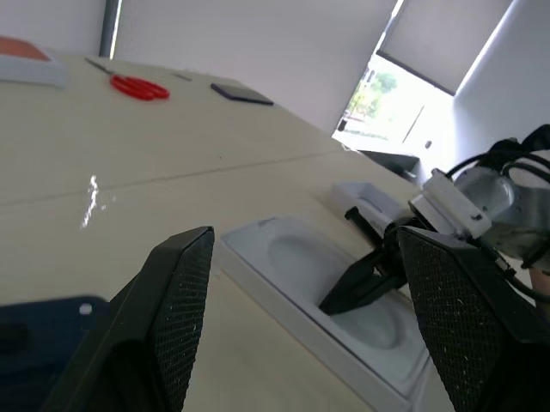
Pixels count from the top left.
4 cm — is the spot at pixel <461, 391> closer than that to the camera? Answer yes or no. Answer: no
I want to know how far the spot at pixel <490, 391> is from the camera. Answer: 6.0 cm
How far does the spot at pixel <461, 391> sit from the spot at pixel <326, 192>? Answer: 42.5 cm
